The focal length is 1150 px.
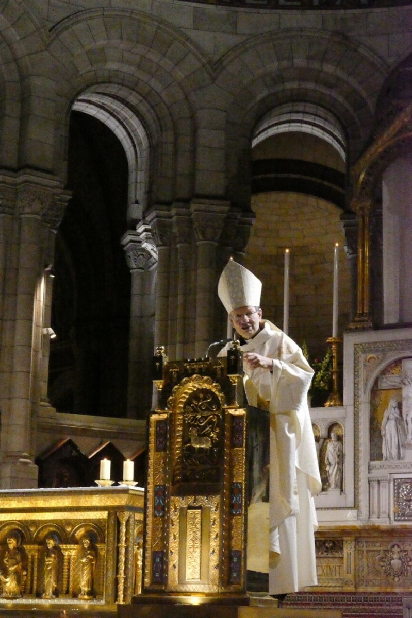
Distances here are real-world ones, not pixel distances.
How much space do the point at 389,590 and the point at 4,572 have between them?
4295mm

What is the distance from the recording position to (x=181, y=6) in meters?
16.0

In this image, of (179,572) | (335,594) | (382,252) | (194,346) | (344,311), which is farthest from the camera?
(344,311)

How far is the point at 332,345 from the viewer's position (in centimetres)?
1169

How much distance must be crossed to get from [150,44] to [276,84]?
6.06 ft

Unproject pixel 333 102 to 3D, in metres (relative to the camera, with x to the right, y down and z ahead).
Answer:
(1.82, -2.94, 16.39)

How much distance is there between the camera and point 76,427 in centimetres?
1511

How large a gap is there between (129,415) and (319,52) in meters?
5.79

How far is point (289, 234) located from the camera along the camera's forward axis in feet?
68.2

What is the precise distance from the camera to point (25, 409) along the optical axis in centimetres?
1412

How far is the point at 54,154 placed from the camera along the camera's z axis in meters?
15.2

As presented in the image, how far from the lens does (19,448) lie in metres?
13.9

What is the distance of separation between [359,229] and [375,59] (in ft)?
13.2

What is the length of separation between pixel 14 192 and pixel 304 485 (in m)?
9.18

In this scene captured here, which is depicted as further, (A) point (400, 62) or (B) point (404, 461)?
(A) point (400, 62)

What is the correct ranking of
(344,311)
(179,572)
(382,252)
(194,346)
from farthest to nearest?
(344,311)
(194,346)
(382,252)
(179,572)

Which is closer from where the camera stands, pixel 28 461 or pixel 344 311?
pixel 28 461

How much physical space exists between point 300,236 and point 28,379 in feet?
25.9

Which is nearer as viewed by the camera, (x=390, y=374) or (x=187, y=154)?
(x=390, y=374)

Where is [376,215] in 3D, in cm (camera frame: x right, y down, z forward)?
(196, -108, 1327)

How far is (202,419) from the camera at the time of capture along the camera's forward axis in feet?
20.3

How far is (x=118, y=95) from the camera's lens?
16.4 metres

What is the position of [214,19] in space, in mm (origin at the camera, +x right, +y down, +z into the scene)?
(122, -4052, 16109)
